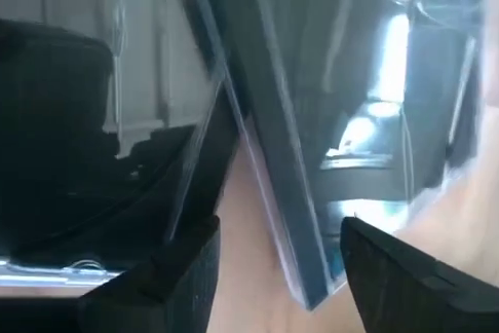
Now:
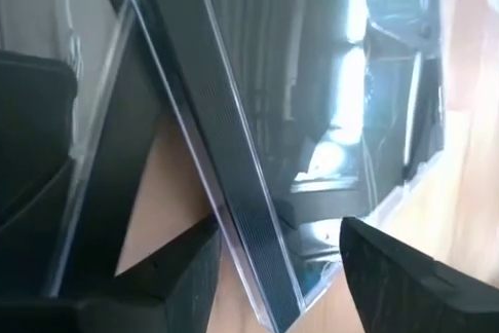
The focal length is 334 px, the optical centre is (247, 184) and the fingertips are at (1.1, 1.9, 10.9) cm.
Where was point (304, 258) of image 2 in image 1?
[331, 236]
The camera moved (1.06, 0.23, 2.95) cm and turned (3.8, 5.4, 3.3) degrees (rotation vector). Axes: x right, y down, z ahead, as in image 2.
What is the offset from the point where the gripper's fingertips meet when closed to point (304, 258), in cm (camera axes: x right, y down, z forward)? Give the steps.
In image 1: (331, 236)
Lens distortion: small
Corrected for the turn = (331, 236) rotated by (-3.8, -5.4, -3.3) degrees = (302, 254)
Disparity in y = 254 − 258 = -4 px, too small to triangulate
Depth by eye ≈ 12.6 cm
Right of the camera = (x − centre x) × depth ÷ focal length = (304 − 247) × 12.6 ÷ 334 = 2.2 cm
Down from the camera = (y − centre y) × depth ÷ focal length = (258 − 184) × 12.6 ÷ 334 = 2.8 cm
Offset = (right, down, depth) − fingertips = (2.2, 2.8, 12.6) − (1.1, 1.9, 10.9) = (1.1, 0.9, 1.7) cm
Between the fingers? maybe
